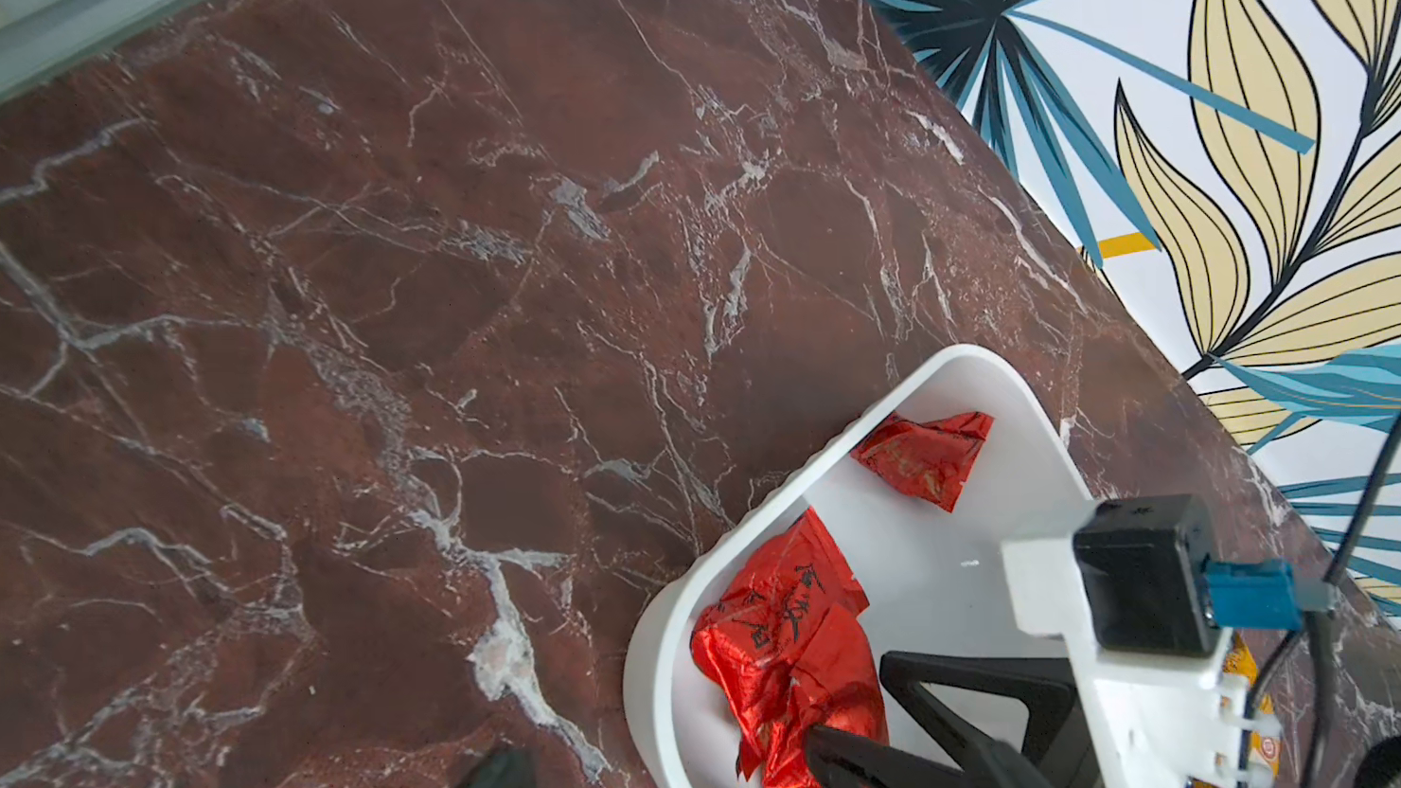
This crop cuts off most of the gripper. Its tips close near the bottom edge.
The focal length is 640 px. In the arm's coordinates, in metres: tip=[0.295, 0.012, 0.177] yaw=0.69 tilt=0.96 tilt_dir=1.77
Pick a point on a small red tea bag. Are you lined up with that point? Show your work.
Small red tea bag: at (922, 456)
Where the gripper would land if it went straight down: (491, 700)
Offset right in the image ≈ 0.185 m
Offset up in the image ≈ 0.100 m
Image right, in the arm's axes = (cos(yaw), sin(yaw)) = (cos(0.69), sin(0.69)) = (0.771, 0.637)
Image up, in the arm's axes = (-sin(yaw), cos(yaw)) = (-0.637, 0.771)
Move = offset right * image right + offset up * image up = 0.185 * (0.771, 0.637) + 0.100 * (-0.637, 0.771) = (0.079, 0.195) m
New position = tip + move = (0.295, 0.012) + (0.079, 0.195) = (0.374, 0.207) m
Distance to move = sqrt(0.079^2 + 0.195^2) = 0.210 m
Lined up (within 0.02 m)? 0.210 >= 0.02, so no
